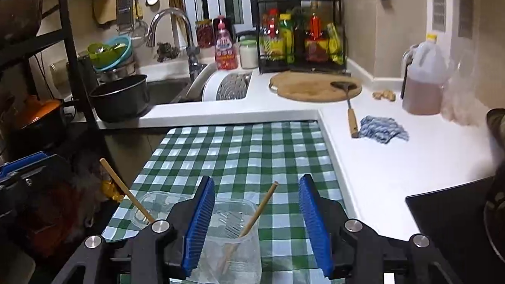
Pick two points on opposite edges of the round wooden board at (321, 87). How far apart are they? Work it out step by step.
True size ~ 34.0 cm
Opposite edges: (269, 85), (361, 90)
Size in the image = sqrt((361 - 269)**2 + (90 - 85)**2) = 92 px
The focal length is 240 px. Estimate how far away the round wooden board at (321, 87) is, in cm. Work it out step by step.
Distance from the camera = focal length * true size / size in the image = 240 * 34.0 / 92 = 88.7 cm
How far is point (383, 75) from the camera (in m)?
0.74
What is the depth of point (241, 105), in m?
0.77
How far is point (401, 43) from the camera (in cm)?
67.2
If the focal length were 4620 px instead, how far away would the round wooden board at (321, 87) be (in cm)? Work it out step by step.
Distance from the camera = focal length * true size / size in the image = 4620 * 34.0 / 92 = 1707.4 cm
